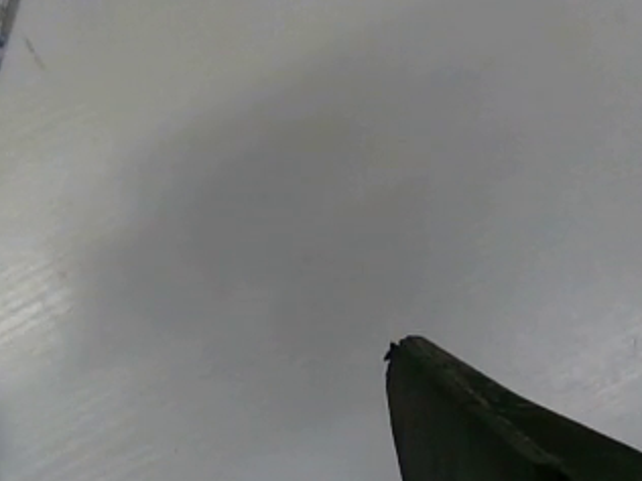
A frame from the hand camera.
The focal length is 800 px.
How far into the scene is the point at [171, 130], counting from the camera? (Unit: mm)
335 mm
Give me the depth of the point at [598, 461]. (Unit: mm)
90 mm
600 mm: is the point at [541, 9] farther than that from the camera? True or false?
False
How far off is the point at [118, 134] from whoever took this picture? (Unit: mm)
330 mm
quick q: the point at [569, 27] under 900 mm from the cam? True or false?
True
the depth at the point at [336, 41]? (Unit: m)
0.348 m
